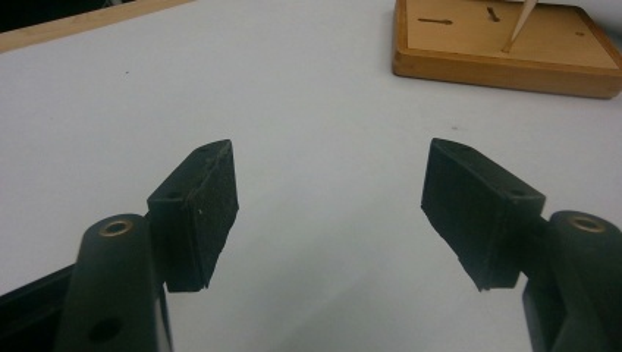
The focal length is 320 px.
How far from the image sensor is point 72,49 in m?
0.29

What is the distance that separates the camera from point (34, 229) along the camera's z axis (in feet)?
0.57

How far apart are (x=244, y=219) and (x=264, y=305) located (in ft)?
0.16

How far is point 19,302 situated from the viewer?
6.2cm

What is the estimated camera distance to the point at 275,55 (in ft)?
0.94

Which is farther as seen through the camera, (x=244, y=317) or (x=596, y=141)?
(x=596, y=141)

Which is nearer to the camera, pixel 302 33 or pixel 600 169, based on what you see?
pixel 600 169

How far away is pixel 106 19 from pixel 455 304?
405mm

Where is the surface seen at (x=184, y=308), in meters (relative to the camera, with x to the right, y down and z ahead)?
(-0.059, 0.062, 0.148)

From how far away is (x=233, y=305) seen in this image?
0.490 feet

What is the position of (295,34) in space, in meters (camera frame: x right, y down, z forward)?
(-0.015, -0.138, 0.310)

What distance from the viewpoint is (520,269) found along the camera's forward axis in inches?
3.05

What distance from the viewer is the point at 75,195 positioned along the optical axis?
189 millimetres

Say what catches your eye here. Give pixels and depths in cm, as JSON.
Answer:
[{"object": "pale peg", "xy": [518, 24], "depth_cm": 24.1}, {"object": "board", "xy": [505, 69], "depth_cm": 24.4}]

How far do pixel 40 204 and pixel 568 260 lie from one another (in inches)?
9.52

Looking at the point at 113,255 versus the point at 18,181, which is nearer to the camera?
the point at 113,255

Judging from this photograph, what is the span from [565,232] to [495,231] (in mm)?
13

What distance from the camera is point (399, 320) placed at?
0.476ft
